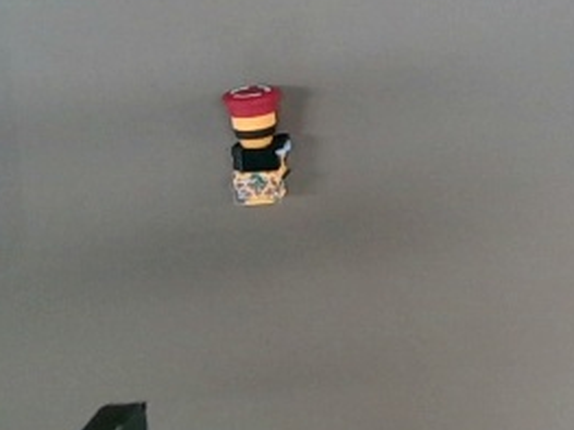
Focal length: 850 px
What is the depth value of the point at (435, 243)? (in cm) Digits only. 60.3
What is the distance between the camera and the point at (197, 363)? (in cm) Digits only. 67.0
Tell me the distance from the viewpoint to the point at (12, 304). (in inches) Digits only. 27.0
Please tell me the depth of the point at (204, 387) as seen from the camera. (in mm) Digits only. 674
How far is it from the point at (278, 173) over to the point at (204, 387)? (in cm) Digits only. 18.8
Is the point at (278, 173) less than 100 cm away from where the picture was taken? Yes
